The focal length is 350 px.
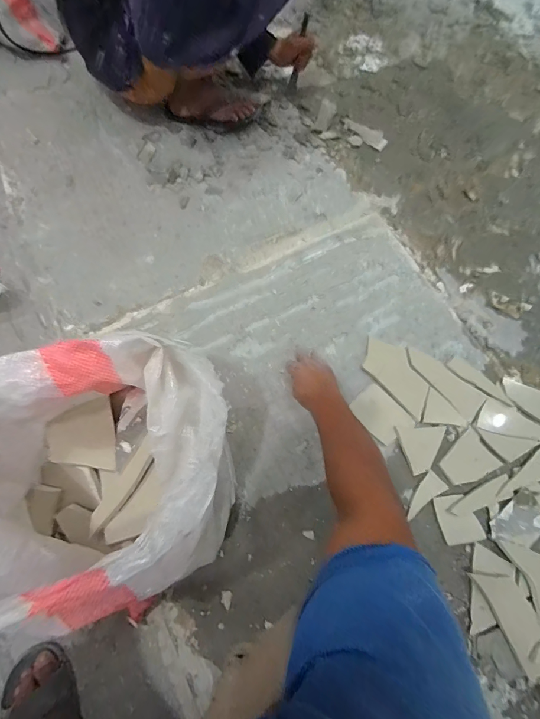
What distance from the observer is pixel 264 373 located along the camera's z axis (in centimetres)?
73.3

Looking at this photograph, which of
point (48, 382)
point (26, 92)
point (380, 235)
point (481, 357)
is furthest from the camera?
point (26, 92)

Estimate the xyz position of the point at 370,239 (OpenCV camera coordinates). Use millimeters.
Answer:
(246, -294, 854)

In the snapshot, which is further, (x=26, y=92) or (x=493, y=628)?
(x=26, y=92)

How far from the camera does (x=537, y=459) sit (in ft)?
2.190

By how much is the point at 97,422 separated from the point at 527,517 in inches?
29.73

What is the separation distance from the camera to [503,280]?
81.9 cm

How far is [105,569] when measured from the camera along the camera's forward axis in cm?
28.5

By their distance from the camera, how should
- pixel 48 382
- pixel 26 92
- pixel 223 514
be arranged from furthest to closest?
pixel 26 92, pixel 223 514, pixel 48 382

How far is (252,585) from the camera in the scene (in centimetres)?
60.0

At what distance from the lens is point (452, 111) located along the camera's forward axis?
99.1cm

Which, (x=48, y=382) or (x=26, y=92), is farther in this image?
(x=26, y=92)

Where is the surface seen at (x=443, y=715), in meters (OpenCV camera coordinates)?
(0.097, 0.200, 0.195)

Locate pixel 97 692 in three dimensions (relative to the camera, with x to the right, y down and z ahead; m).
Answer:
(-0.273, 0.529, 0.552)

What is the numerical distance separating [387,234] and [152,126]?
2.287 ft

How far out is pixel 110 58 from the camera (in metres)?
0.767

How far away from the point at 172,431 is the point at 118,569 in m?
0.156

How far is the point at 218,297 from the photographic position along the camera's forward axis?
0.802 m

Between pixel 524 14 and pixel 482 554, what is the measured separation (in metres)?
1.661

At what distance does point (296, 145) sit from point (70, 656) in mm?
1197

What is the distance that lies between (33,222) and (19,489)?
656mm

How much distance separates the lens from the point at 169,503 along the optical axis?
31.5 cm

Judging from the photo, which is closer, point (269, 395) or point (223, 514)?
point (223, 514)
